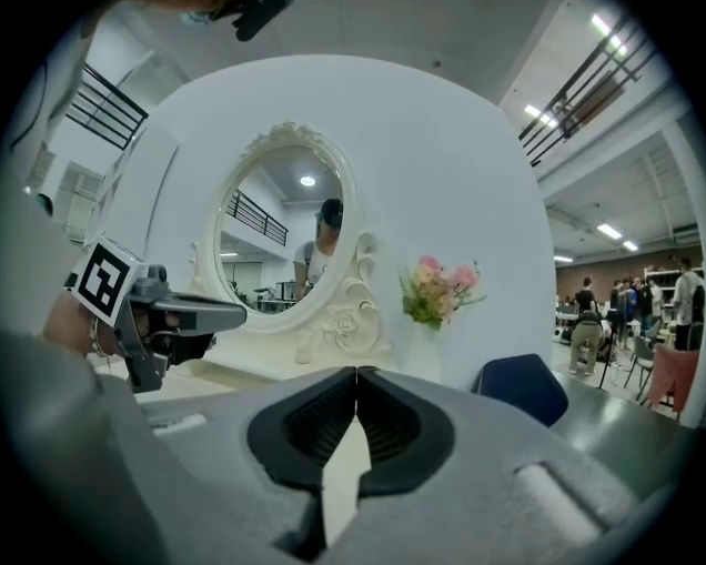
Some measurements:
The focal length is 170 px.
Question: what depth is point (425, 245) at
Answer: 16.6 inches.

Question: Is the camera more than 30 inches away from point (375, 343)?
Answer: No.

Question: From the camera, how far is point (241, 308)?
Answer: 7.2 inches.

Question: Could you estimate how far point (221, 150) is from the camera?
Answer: 18.2 inches.

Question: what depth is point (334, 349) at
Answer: 16.3 inches.

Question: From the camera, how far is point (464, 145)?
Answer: 17.5 inches.

